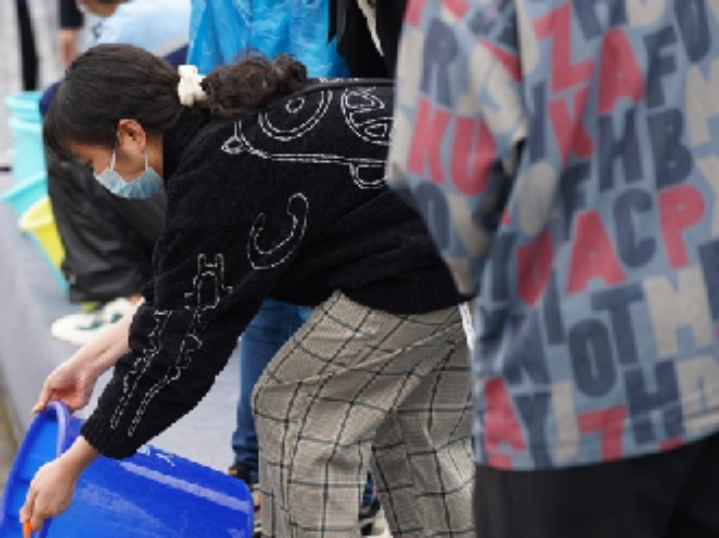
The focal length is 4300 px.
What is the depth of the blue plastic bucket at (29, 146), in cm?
1400.0
